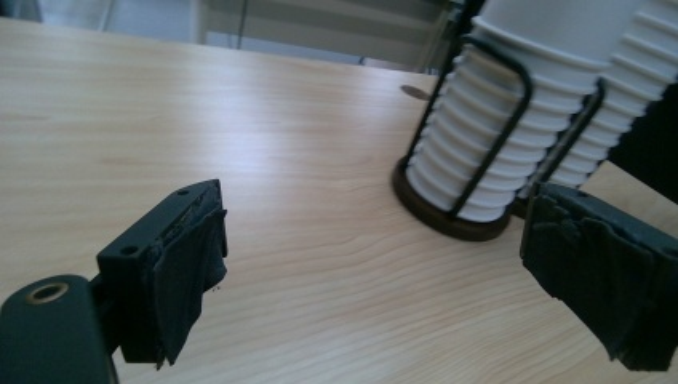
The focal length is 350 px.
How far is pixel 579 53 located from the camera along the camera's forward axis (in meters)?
0.192

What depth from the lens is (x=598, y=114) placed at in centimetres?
26.8

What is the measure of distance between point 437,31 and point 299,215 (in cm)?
192.1

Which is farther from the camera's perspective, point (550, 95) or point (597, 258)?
point (550, 95)

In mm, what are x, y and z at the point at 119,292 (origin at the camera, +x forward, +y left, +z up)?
(63, 40, -18)

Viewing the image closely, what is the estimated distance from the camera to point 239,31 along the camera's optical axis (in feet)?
4.774

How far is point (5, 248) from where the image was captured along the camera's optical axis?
0.543ft

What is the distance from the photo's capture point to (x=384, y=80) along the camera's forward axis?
0.524 meters

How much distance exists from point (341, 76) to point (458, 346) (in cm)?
39.2

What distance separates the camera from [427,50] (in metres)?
1.926

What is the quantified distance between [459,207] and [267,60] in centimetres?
33.4

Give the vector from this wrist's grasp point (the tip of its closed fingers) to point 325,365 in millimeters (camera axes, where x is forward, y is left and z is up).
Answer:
(53, 16, -80)

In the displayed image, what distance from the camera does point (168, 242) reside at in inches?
2.73

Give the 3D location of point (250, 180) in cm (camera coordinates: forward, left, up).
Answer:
(25.7, 6.5, 0.9)

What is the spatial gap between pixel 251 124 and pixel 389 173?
0.134 m

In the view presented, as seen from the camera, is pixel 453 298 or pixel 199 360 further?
pixel 453 298

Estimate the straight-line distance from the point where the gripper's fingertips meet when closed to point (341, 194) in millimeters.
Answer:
162

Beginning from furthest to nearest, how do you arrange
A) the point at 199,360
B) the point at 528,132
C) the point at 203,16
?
the point at 203,16 → the point at 528,132 → the point at 199,360

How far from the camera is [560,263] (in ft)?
0.280

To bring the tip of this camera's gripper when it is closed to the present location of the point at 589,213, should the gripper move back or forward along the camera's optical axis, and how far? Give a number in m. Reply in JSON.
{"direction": "back", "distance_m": 0.033}

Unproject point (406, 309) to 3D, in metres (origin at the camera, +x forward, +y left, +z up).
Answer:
(0.203, -0.040, -0.069)

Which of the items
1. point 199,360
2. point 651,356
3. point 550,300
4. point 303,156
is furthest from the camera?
point 303,156

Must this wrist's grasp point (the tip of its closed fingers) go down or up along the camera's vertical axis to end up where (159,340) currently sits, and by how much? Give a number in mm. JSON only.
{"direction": "down", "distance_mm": 27}

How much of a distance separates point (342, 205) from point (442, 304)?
98 millimetres

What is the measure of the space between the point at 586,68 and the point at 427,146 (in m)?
0.107

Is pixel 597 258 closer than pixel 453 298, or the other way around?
pixel 597 258

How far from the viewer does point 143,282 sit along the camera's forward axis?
6.3 cm
